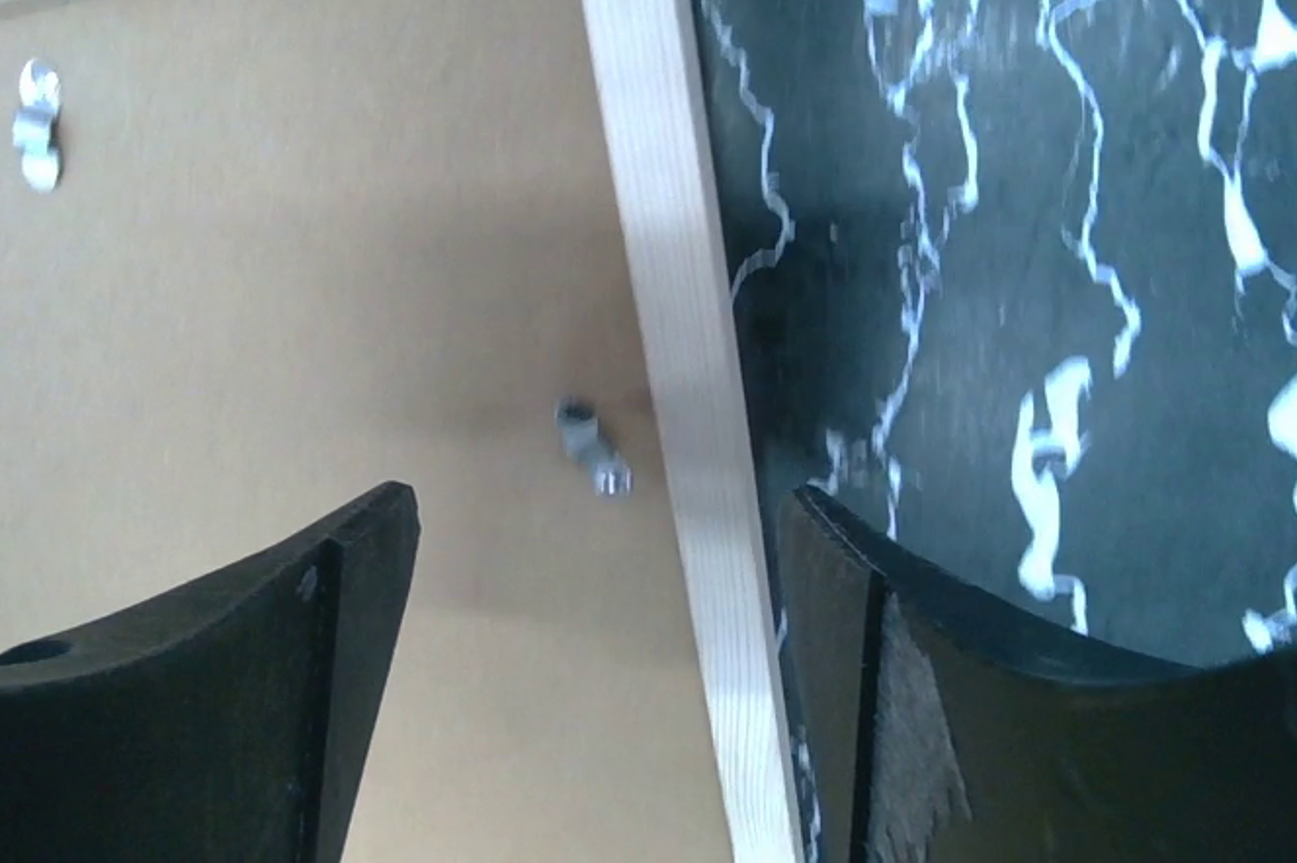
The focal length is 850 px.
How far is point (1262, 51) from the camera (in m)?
0.138
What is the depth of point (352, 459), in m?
0.186
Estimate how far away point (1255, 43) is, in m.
0.138
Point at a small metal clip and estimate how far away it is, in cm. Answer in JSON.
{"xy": [40, 81], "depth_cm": 16.6}
